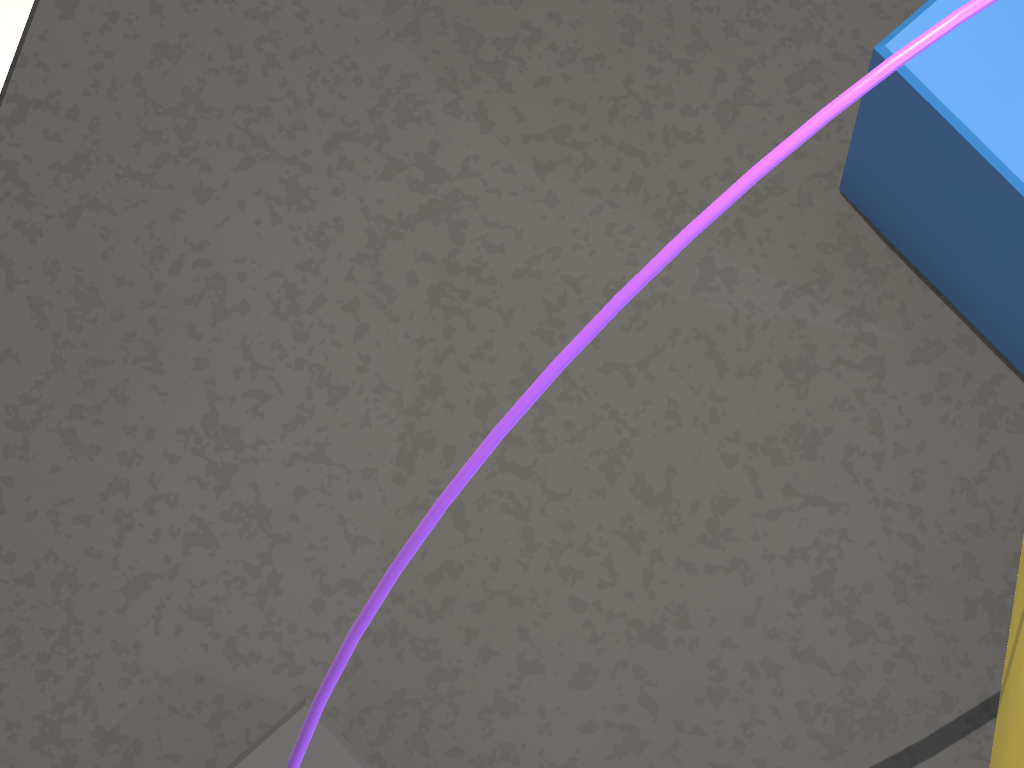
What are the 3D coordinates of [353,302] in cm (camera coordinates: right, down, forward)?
(-4.6, -2.4, 109.3)

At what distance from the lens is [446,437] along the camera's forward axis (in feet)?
3.545

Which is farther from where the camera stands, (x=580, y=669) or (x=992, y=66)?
(x=580, y=669)

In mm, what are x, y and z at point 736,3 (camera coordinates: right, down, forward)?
(67, -113, 1120)

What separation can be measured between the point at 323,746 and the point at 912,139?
231 mm

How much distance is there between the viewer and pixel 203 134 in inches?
43.62

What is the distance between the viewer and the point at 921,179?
1038 mm

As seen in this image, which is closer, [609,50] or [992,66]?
[992,66]

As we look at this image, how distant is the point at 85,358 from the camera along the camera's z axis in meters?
1.087

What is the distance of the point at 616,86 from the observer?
1.112 metres

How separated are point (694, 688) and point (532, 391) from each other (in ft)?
0.706

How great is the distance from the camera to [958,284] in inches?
42.30

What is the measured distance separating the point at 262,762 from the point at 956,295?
242 mm

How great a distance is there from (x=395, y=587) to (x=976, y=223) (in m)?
0.194

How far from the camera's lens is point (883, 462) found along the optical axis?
3.538 ft

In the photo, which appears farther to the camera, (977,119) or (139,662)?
(139,662)

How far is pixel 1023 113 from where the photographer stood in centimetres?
98.9

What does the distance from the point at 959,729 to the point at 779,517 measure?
0.079 m

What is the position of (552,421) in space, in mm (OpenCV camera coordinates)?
(12, 11, 1082)

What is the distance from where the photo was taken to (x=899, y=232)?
1084mm

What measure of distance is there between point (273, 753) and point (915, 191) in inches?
9.32
